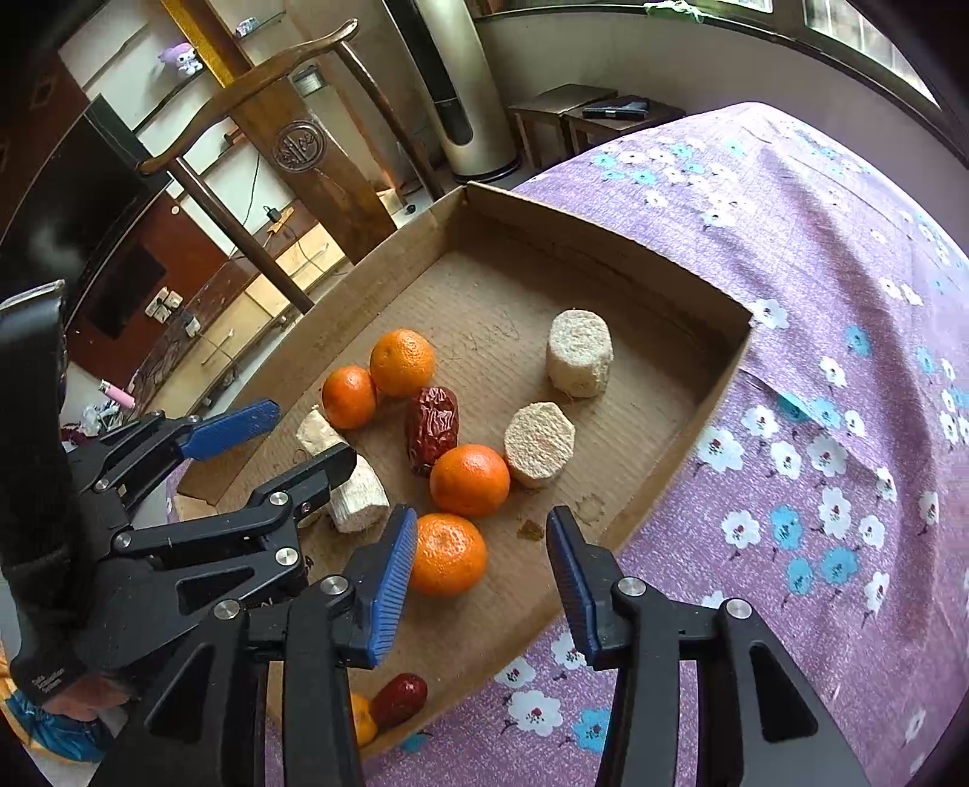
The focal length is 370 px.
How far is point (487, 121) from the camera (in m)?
1.33
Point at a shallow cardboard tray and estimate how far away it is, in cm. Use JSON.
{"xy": [479, 274], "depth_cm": 23.1}
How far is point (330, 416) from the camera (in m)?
0.19
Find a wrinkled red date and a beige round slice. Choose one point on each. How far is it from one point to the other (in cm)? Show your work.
Wrinkled red date: at (432, 411), depth ≈ 17.2 cm
Beige round slice: at (539, 435), depth ≈ 15.6 cm
Difference across the image ≈ 4.9 cm
Depth difference = 17.2 − 15.6 = 1.6 cm
Straight-line distance = √(difference across the image² + depth difference²) = √(4.9² + 1.6²) = 5.2 cm
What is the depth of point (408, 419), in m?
0.18
